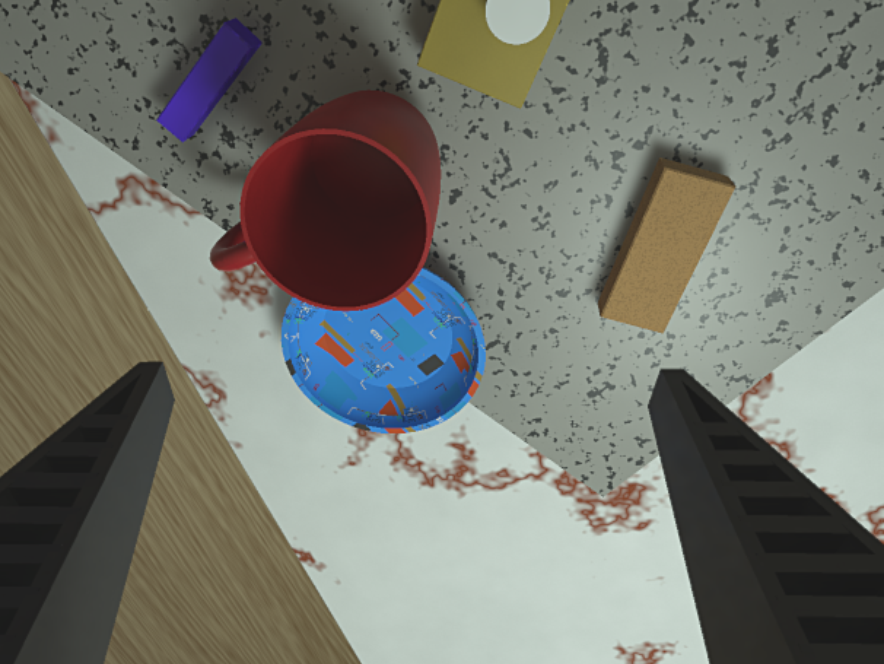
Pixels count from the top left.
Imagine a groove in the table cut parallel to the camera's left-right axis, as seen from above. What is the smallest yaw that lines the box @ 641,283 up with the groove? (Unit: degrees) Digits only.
76
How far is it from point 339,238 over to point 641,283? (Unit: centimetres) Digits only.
14.8
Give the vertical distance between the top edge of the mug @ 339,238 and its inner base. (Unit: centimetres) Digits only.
8.4
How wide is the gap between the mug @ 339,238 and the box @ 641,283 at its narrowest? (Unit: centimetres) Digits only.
9.5
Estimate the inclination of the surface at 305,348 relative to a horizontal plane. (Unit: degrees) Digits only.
47
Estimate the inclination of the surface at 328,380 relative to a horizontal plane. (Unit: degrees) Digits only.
44
